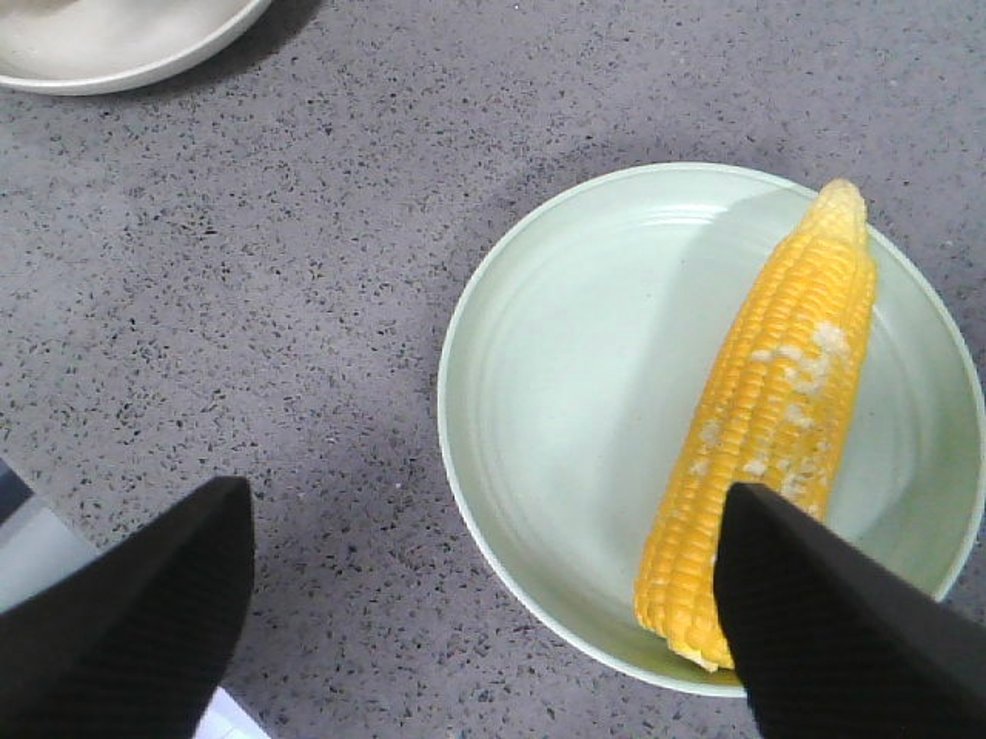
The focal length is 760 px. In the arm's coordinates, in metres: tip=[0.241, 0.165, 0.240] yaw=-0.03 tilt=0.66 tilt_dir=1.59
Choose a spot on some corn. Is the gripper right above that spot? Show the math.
Corn: pixel (772, 419)
Going straight down, the gripper lands at: (496, 555)
Gap right in the image ~ 0.082 m
Gap up in the image ~ 0.039 m
Image right, in the arm's axes = (cos(yaw), sin(yaw)) = (cos(-0.03), sin(-0.03)) = (1.000, -0.030)
Image up, in the arm's axes = (-sin(yaw), cos(yaw)) = (0.030, 1.000)
Move = gap right * image right + gap up * image up = 0.082 * (1.000, -0.030) + 0.039 * (0.030, 1.000) = (0.083, 0.037) m
Goal = tip + move = (0.241, 0.165) + (0.083, 0.037) = (0.324, 0.202) m
Distance to move = sqrt(0.083**2 + 0.037**2) = 0.091 m
Lined up (within 0.02 m)? 0.091 >= 0.02, so no
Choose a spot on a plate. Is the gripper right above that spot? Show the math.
Plate: pixel (593, 316)
Going straight down, the gripper lands at: (496, 555)
Gap right in the image ~ 0.037 m
Gap up in the image ~ 0.093 m
Image right, in the arm's axes = (cos(yaw), sin(yaw)) = (cos(-0.03), sin(-0.03)) = (1.000, -0.030)
Image up, in the arm's axes = (-sin(yaw), cos(yaw)) = (0.030, 1.000)
Move = gap right * image right + gap up * image up = 0.037 * (1.000, -0.030) + 0.093 * (0.030, 1.000) = (0.040, 0.092) m
Goal = tip + move = (0.241, 0.165) + (0.040, 0.092) = (0.281, 0.257) m
Distance to move = sqrt(0.040**2 + 0.092**2) = 0.100 m
Lined up (within 0.02 m)? 0.100 >= 0.02, so no
